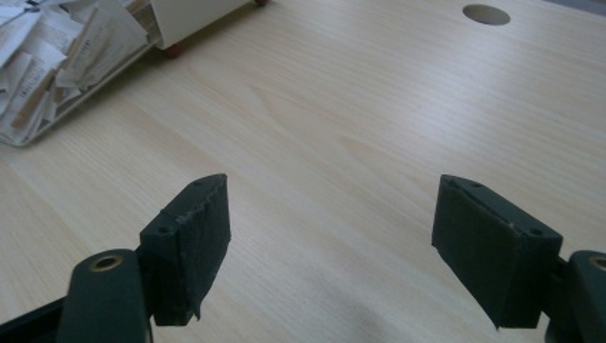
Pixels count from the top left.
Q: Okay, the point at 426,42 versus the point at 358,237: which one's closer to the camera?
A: point at 358,237
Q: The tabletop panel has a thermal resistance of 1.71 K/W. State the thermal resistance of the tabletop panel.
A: 1.71 K/W
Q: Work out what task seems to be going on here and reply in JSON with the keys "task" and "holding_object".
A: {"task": "unclear; the gripper is open over a mostly bare tabletop", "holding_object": false}
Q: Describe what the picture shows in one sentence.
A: An open gripper with two dark fingers is over a light wood-grain tabletop, with a pale container full of papers or packets at the upper left and a round hole in the surface at the upper right.
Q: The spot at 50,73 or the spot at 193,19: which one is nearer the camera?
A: spot at 50,73
